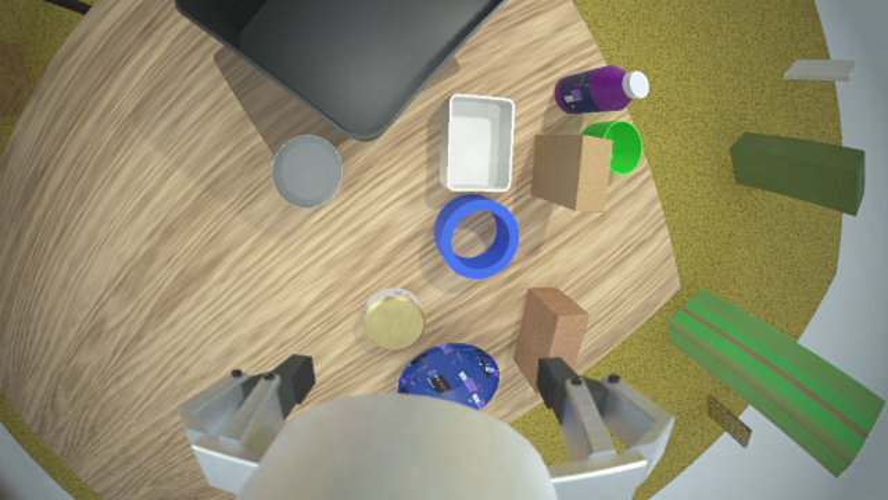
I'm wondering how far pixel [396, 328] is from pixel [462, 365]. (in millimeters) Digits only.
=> 145
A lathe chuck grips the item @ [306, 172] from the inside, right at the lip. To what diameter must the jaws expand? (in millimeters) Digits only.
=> 87
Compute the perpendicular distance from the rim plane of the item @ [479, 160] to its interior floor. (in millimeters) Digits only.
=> 42
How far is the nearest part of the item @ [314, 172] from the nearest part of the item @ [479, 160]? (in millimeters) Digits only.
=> 123
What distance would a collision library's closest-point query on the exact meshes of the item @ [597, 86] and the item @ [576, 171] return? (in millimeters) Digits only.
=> 39
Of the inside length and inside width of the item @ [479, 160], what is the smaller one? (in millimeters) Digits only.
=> 75
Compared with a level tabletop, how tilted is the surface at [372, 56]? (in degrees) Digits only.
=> 0
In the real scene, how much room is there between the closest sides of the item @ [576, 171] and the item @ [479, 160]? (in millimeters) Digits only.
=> 51
